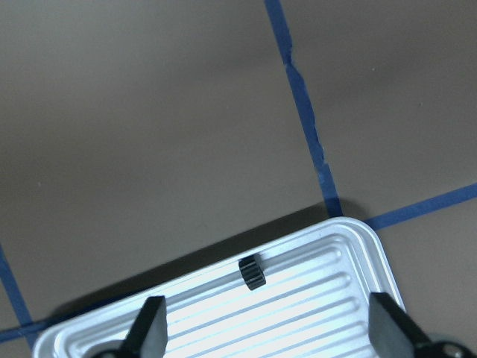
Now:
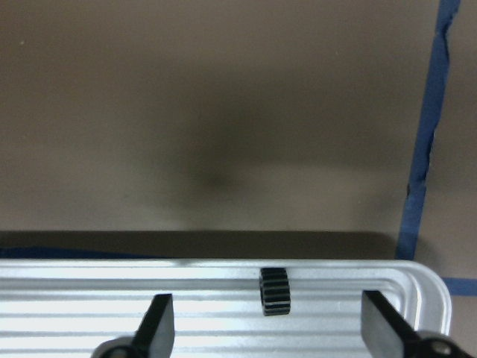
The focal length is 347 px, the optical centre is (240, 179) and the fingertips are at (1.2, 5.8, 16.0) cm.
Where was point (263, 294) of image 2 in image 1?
[243, 277]
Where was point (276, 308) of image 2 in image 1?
[253, 282]
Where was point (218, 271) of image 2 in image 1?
[214, 273]
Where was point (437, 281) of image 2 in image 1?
[361, 223]
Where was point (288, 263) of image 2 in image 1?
[257, 250]
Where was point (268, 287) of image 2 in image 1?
[244, 271]
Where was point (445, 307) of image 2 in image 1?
[375, 240]
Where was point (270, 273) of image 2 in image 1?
[242, 261]
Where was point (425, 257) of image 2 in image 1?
[350, 210]
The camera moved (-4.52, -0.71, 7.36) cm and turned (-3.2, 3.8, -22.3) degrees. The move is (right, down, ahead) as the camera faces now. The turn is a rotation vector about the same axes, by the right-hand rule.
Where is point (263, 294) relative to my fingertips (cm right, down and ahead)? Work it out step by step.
In image 1: (243, 277)
Lens distortion: small
Without the rotation = (243, 277) rotated by (3.2, -3.8, 22.3) degrees = (187, 247)
Parallax in x = 187 − 263 = -76 px
Pixels from centre = 187 − 240 = -53 px
Depth = (focal length × move right − pixels from centre × move ahead) ÷ parallax = (347 × (-4.52) − (-53) × 7.36) ÷ (-76) = (-1568.44 − (-390.08)) ÷ (-76) = -1178.36 ÷ (-76) = 15.5 cm
Right of the camera = (x − centre x) × depth ÷ focal length = (263 − 240) × 15.5 ÷ 347 = 1.0 cm
Down from the camera = (y − centre y) × depth ÷ focal length = (294 − 179) × 15.5 ÷ 347 = 5.1 cm
From the fingertips = (right, down, depth) − fingertips = (1.0, 5.1, 15.5) − (1.2, 5.8, 16.0) = (-0.2, -0.7, -0.5) cm
Is that point where the fingertips would close? yes
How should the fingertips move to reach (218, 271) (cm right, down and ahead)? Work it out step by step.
In image 1: (214, 273)
Lens distortion: small
Without the rotation = (214, 273) rotated by (3.2, -3.8, 22.3) degrees = (162, 233)
Parallax in x = 162 − 218 = -56 px
Pixels from centre = 162 − 240 = -78 px
Depth = (focal length × move right − pixels from centre × move ahead) ÷ parallax = (347 × (-4.52) − (-78) × 7.36) ÷ (-56) = (-1568.44 − (-574.08)) ÷ (-56) = -994.36 ÷ (-56) = 17.8 cm
Right of the camera = (x − centre x) × depth ÷ focal length = (218 − 240) × 17.8 ÷ 347 = -1.1 cm
Down from the camera = (y − centre y) × depth ÷ focal length = (271 − 179) × 17.8 ÷ 347 = 4.7 cm
From the fingertips = (right, down, depth) − fingertips = (-1.1, 4.7, 17.8) − (1.2, 5.8, 16.0) = (-2.3, -1.1, 1.8) cm
Is that point where the fingertips would close? no
